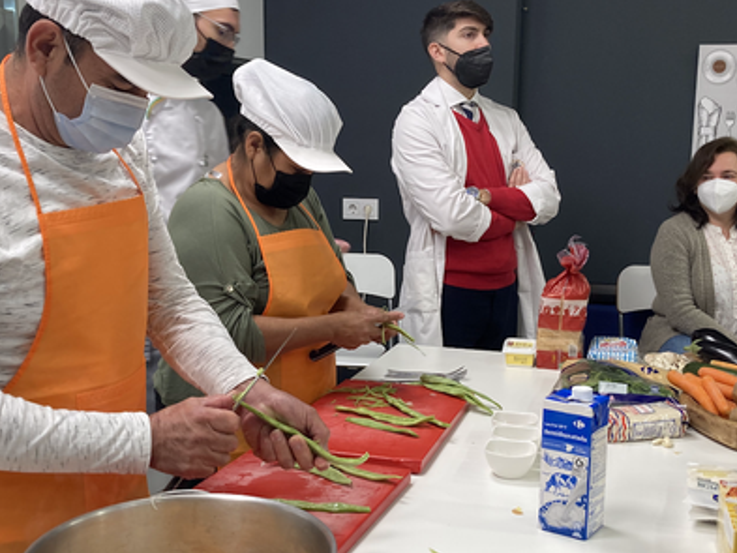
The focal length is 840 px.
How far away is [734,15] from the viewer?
4.15m

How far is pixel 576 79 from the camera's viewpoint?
440 centimetres

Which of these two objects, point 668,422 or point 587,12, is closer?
point 668,422

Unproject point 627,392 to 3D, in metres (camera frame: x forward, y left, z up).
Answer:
(1.91, -0.59, -0.27)

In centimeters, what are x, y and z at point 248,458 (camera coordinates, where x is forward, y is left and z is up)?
(158, 23, -34)

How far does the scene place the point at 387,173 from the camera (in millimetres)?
4572

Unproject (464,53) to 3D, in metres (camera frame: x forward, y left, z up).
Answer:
(3.29, -0.38, 0.88)

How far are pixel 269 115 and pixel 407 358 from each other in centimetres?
90

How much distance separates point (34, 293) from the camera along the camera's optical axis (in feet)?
3.93

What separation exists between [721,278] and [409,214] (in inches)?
50.9

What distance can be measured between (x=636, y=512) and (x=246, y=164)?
1.11m

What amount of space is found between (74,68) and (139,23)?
0.12 metres

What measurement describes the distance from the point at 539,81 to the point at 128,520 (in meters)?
3.84

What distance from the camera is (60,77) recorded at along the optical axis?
46.5 inches

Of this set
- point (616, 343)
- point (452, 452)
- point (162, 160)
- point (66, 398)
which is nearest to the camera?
point (66, 398)

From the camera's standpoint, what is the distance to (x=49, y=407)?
1.17 meters

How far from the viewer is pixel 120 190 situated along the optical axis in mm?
1347

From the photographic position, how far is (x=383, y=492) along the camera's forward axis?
142 centimetres

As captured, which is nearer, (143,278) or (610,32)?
(143,278)

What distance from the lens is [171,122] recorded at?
10.2 ft

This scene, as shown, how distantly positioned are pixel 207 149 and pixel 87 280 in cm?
205

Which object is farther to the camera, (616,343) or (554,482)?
(616,343)

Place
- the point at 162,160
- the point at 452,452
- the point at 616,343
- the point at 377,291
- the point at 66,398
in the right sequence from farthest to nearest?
the point at 377,291, the point at 162,160, the point at 616,343, the point at 452,452, the point at 66,398
